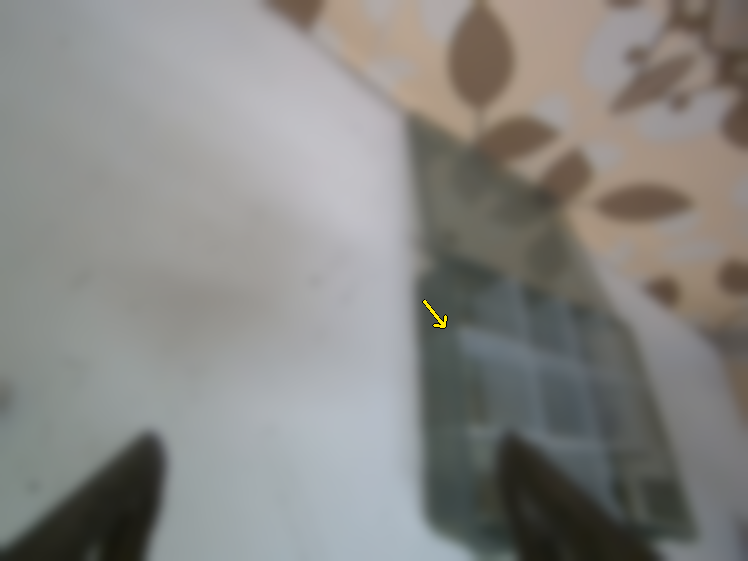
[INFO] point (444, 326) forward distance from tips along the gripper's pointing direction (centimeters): 15.6
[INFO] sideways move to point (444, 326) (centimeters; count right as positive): +9.1
